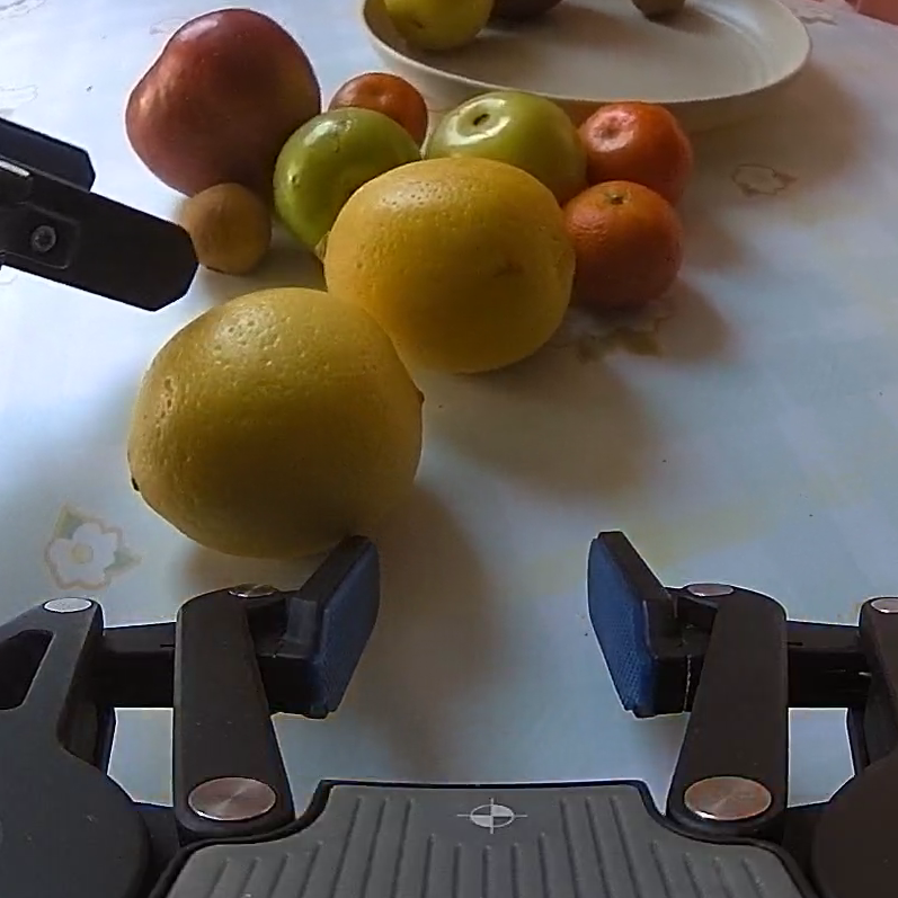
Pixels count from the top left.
Question: narrower than 5.7 inches, the yellow-green round fruit at column 273, row 439?
Answer: Yes

Question: I'd like the distance from the camera to the cream plate. I need it in inches. Tell me briefly.
Answer: 14.3 inches or so.

Question: The small brownish-yellow fruit at column 229, row 221 is how far from the camera? I need it in inches. Tell me briefly.
Answer: Around 9.3 inches.

Question: What is the Euclidean distance between the yellow-green round fruit at column 273, row 439 and the small brownish-yellow fruit at column 229, row 221? I need it in inches. Tell me briefly.
Answer: ~4.2 inches

Question: Which is further off, the orange fruit at column 623, row 231 or the yellow-green round fruit at column 273, row 439? Tell me briefly.
Answer: The orange fruit is the farther one.

